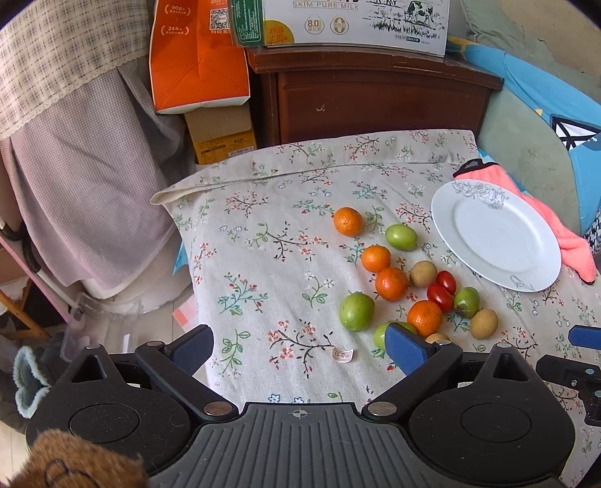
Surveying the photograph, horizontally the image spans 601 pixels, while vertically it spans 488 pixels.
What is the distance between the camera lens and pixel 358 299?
22.7cm

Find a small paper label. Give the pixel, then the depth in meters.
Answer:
(343, 355), 0.221 meters

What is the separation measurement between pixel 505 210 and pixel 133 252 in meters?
0.66

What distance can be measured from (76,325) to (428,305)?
747 millimetres

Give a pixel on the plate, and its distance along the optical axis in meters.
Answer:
(496, 233), 0.304 meters

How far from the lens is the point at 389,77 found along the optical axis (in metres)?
0.36

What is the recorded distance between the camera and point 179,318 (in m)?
0.57

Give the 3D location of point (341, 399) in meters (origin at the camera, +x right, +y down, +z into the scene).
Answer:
(0.031, 0.109, 0.198)

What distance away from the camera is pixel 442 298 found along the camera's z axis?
23.5 cm

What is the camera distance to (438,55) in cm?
38.0

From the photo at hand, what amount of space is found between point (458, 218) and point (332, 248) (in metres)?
0.18

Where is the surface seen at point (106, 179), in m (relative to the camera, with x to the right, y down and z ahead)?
(-0.334, -0.138, 0.382)

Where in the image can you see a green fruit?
(380, 335)

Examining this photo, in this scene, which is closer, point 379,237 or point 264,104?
point 379,237

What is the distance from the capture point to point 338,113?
0.40m

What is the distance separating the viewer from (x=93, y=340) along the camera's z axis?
0.54m

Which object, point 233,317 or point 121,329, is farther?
point 121,329

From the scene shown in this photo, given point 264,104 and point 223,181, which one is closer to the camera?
point 223,181

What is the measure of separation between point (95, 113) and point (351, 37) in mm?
424

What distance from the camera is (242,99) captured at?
41.8cm
